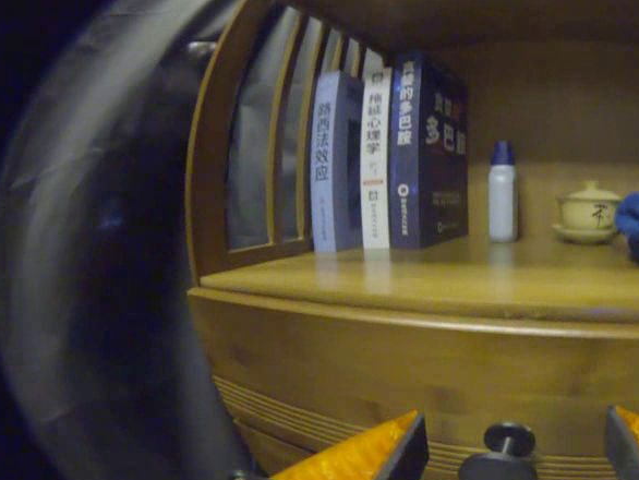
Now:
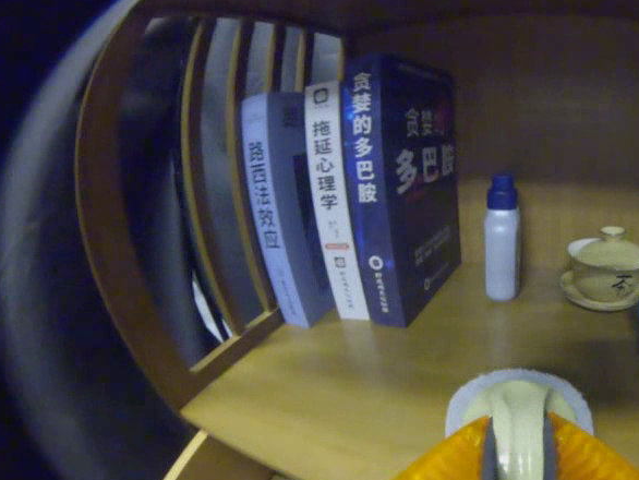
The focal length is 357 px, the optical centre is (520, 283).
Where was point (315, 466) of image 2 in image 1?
[321, 288]
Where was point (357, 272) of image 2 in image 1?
[385, 201]
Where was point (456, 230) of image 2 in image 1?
[465, 197]
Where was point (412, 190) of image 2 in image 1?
[436, 146]
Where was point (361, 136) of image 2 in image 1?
[405, 101]
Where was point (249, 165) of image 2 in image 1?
[316, 119]
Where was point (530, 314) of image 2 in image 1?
[527, 251]
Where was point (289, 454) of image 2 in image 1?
[298, 286]
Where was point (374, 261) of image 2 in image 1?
[402, 188]
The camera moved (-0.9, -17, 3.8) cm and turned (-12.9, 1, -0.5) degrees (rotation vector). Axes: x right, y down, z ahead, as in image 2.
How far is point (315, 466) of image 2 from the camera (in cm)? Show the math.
Match in image 1: (321, 288)
Lens distortion: too large to triangulate
Depth ≈ 16.2 cm
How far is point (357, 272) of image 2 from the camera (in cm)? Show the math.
Match in image 1: (385, 201)
Lens distortion: too large to triangulate
Depth ≈ 29.2 cm
